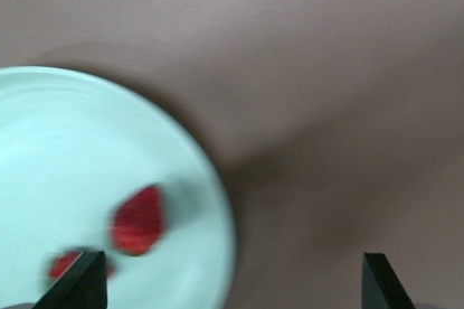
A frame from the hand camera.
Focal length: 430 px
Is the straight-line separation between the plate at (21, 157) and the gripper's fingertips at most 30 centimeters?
yes

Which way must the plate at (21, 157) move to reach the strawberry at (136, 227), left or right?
right

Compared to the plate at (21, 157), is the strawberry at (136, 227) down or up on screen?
down

